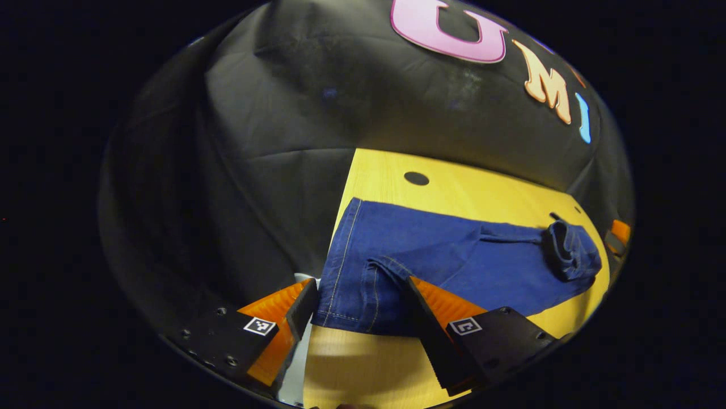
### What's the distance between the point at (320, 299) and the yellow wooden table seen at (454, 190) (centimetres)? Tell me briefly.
Estimated: 33.5cm.

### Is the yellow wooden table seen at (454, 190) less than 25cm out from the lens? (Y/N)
N.

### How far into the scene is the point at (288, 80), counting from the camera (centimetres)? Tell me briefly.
The depth is 26.4cm.

